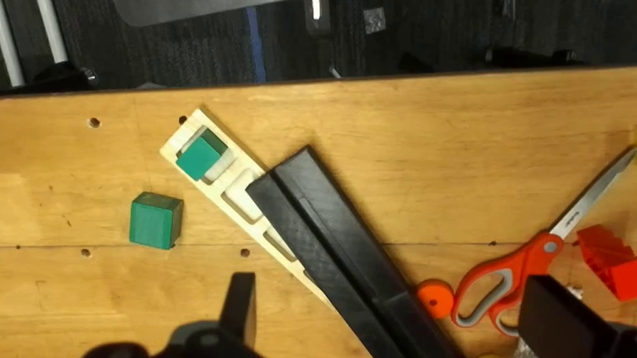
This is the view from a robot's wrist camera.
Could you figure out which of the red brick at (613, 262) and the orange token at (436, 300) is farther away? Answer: orange token
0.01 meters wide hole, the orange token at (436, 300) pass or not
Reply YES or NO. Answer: NO.
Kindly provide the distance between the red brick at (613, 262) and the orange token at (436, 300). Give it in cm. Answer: 14.1
